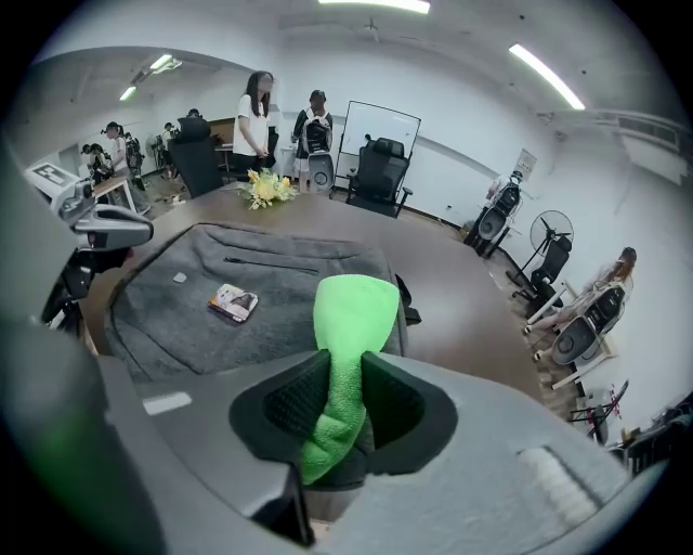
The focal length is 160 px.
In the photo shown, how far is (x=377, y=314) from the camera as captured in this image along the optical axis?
120 mm

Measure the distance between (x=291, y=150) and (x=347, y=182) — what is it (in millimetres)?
1218

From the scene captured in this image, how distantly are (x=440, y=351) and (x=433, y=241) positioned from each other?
1.452 ft

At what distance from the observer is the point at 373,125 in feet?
6.914

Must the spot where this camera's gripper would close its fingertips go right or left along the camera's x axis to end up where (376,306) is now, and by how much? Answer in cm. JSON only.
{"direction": "right", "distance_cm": 2.9}

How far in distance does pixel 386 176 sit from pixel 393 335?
189.4cm

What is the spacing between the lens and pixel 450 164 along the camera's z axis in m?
2.382

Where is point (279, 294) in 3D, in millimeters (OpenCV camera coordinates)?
(-93, 32, 214)

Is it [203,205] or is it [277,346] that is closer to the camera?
[277,346]

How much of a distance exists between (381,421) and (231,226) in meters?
0.388

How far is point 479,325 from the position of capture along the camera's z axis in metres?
0.307

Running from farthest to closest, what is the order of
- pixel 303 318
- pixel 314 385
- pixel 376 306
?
pixel 303 318
pixel 376 306
pixel 314 385

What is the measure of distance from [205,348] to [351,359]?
183 mm

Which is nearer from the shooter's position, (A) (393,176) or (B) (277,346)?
(B) (277,346)

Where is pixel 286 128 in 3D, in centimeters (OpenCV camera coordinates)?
(-114.2, -265.7, 238.4)

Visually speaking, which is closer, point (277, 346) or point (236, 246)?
point (277, 346)

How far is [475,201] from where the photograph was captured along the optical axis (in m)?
2.648

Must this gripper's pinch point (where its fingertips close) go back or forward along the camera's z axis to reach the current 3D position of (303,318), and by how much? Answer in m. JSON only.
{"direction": "forward", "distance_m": 0.085}

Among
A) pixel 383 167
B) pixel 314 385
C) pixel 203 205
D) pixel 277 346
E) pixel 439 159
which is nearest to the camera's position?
pixel 314 385

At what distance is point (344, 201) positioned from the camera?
2772 mm

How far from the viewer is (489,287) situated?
434 millimetres

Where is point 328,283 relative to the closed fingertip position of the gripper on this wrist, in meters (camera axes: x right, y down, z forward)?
(-0.009, -0.042, 0.029)

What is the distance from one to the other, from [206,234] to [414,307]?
1.446ft

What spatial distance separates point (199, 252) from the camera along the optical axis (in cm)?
23.9

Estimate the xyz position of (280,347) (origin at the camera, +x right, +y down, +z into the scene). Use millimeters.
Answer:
(-73, 84, 163)

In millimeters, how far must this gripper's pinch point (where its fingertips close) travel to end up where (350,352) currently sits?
11

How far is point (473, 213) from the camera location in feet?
9.192
